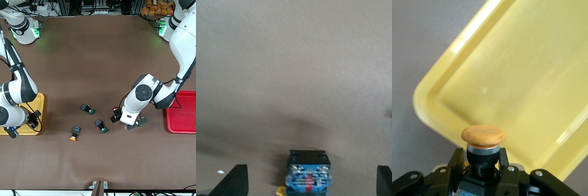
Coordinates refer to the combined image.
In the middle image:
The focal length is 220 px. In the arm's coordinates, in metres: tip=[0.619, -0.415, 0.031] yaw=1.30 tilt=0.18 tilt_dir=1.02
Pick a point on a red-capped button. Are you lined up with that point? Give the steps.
Red-capped button: pixel (306, 183)
Where the gripper would land: (311, 173)
Error right in the image ~ -0.004 m
Error up in the image ~ -0.008 m
Image right, in the arm's axes = (cos(yaw), sin(yaw)) = (cos(1.30), sin(1.30)) = (0.267, 0.964)
Image up, in the arm's axes = (-sin(yaw), cos(yaw)) = (-0.964, 0.267)
Move = error right * image right + error up * image up = -0.004 * (0.267, 0.964) + (-0.008) * (-0.964, 0.267) = (0.007, -0.006) m
New position = tip + move = (0.619, -0.415) + (0.007, -0.006) = (0.626, -0.421) m
Distance to move = sqrt(0.007**2 + (-0.006)**2) = 0.009 m
Lined up (within 0.02 m)? 0.009 < 0.02, so yes
